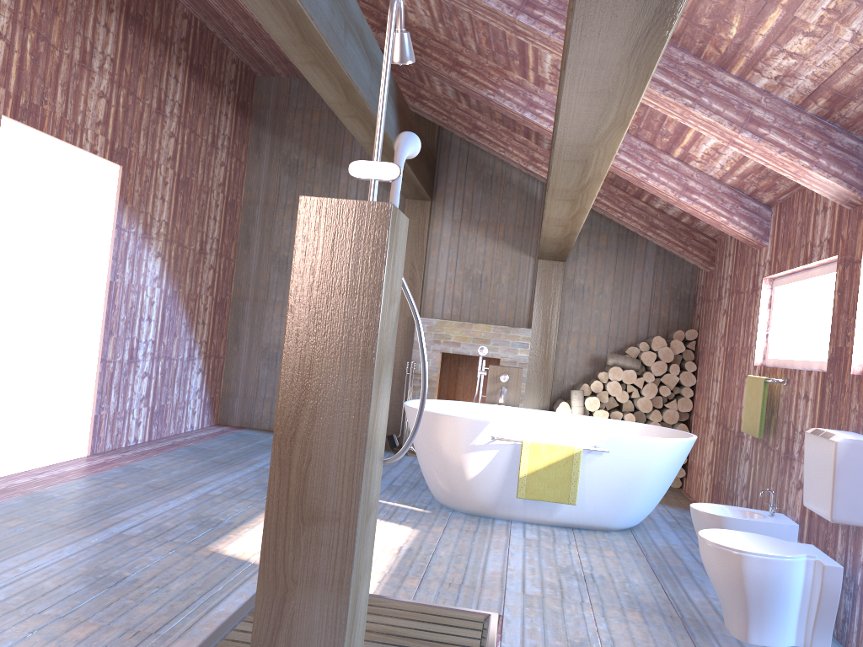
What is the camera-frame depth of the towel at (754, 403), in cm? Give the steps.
Edge pixels: (757, 375), (751, 435)
Actual span across the line of sight ≈ 36.5 cm
Apparent span = √((757 - 751)² + (435 - 375)²) = 60 px
Focal length ≈ 750 px
Distance from the camera = focal length × actual span / apparent span = 750 × 36.5 / 60 = 456.2 cm
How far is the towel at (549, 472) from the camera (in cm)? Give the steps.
Edge pixels: (519, 469), (579, 476)
Actual span across the line of sight ≈ 37.0 cm
Apparent span = √((579 - 519)² + (476 - 469)²) = 60 px
Distance from the camera = focal length × actual span / apparent span = 750 × 37.0 / 60 = 462.5 cm
